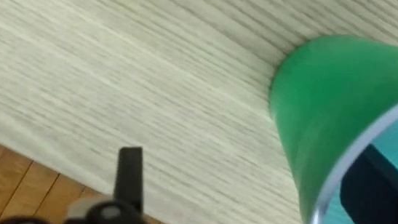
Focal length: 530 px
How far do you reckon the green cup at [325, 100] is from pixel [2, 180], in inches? about 38.5 inches
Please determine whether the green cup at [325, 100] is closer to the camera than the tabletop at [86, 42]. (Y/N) Y
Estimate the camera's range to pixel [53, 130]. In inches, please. about 9.8 inches
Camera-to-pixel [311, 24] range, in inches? about 9.6 inches
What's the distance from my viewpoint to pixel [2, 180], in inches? about 41.0 inches
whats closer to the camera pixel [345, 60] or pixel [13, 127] pixel [345, 60]
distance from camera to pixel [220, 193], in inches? about 10.6 inches
